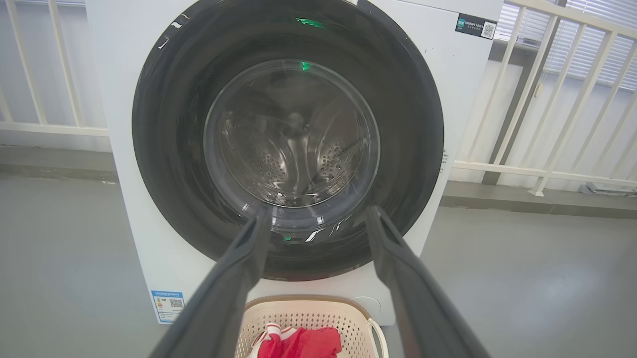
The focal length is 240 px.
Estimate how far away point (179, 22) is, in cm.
30.4
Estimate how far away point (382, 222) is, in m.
0.089
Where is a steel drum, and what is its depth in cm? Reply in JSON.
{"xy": [293, 144], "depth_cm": 44.6}
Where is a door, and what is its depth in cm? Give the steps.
Pixel: (408, 129)
Edges: (133, 140), (443, 140)
Apparent span = 443 - 133 = 310 px
Physical span ≈ 47.1 cm
Distance = focal length * physical span / apparent span = 240 * 47.1 / 310 = 36.5 cm
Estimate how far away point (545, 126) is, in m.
1.372
